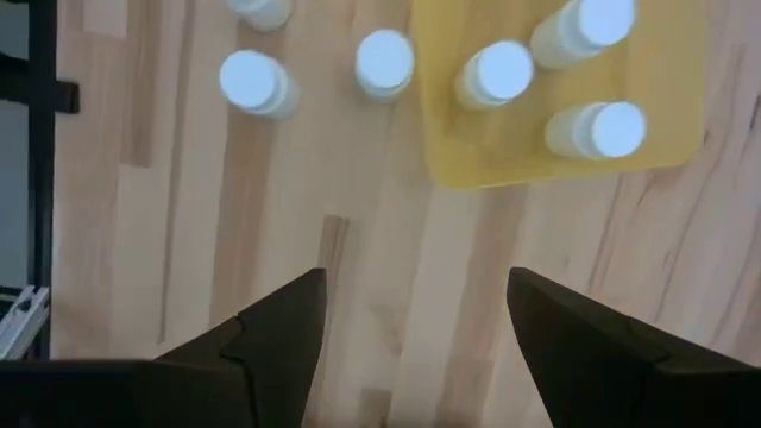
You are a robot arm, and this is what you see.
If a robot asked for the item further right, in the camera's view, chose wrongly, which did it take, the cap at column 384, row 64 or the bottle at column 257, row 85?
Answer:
The bottle
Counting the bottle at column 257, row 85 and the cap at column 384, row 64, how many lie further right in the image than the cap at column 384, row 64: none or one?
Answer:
None
